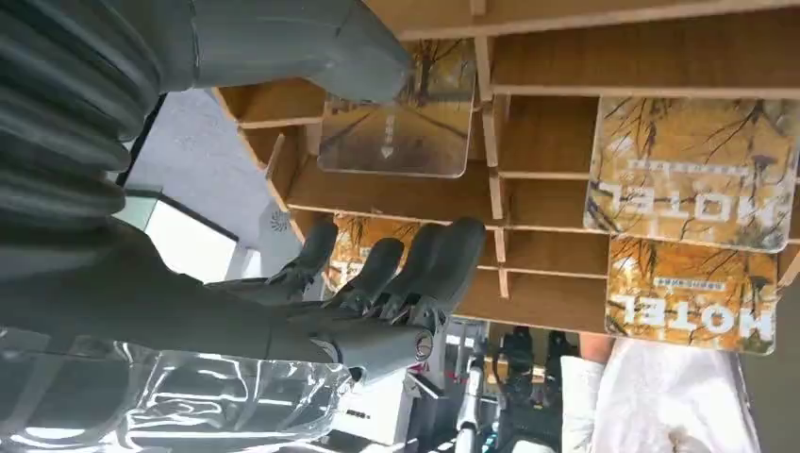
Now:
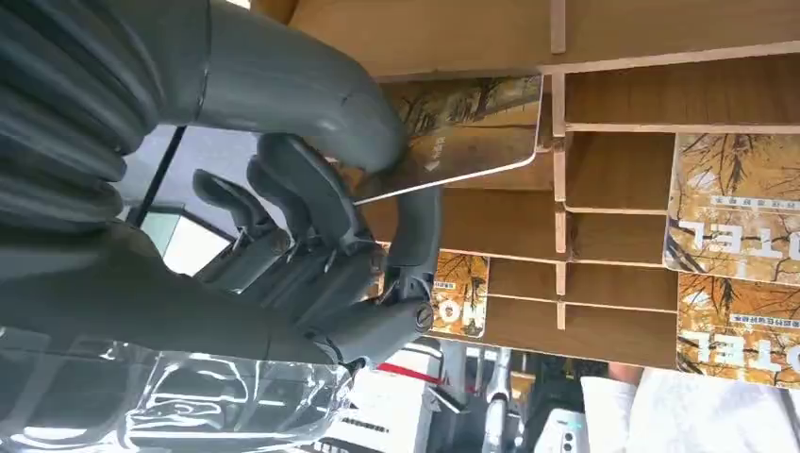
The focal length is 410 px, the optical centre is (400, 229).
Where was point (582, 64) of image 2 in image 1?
[501, 26]
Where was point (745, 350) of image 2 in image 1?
[666, 311]
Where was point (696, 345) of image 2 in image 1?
[623, 308]
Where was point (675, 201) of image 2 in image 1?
[597, 165]
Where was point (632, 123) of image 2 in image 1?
[551, 85]
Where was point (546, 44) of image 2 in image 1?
[467, 6]
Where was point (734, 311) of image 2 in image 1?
[658, 275]
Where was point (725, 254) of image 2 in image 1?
[639, 215]
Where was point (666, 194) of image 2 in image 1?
[589, 159]
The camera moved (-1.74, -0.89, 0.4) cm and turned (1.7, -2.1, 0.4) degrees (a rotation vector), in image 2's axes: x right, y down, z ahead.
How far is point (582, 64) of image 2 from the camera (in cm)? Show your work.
Match in image 1: (501, 26)
Lens distortion: small
With the camera's turn undone = (501, 26) rotated by (-1.7, 2.1, -0.4) degrees = (514, 38)
Shift in x = 514 - 582 = -68 px
Pixels from centre = 514 - 400 = 114 px
Depth = (focal length * move right - pixels from centre * move ahead) / shift = (410 * (-1.74) - 114 * 0.4) / (-68) = (-713.4 - 45.6) / (-68) = -759 / (-68) = 11.2 cm
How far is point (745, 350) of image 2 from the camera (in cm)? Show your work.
Match in image 1: (666, 311)
Lens distortion: small
With the camera's turn undone = (666, 311) rotated by (-1.7, 2.1, -0.4) degrees = (690, 324)
Shift in x = 690 - 745 = -55 px
Pixels from centre = 690 - 400 = 290 px
Depth = (focal length * move right - pixels from centre * move ahead) / shift = (410 * (-1.74) - 290 * 0.4) / (-55) = (-713.4 - 116) / (-55) = -829.4 / (-55) = 15.1 cm
